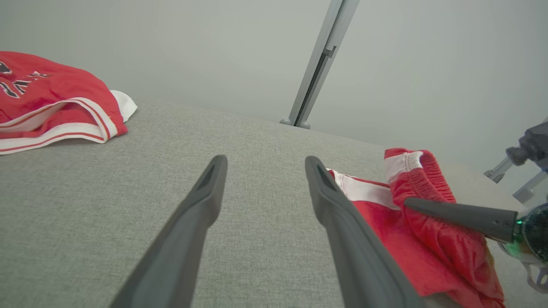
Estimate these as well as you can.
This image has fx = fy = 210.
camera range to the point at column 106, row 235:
16.7 cm.
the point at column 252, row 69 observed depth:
62.3 cm.
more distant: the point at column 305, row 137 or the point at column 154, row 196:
The point at column 305, row 137.
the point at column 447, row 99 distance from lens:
74.4 cm.
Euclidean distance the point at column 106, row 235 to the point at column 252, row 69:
55.5 cm.
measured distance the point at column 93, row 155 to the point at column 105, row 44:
49.4 cm.
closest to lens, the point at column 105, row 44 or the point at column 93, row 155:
The point at column 93, row 155.
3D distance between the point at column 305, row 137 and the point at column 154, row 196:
27.5 cm.
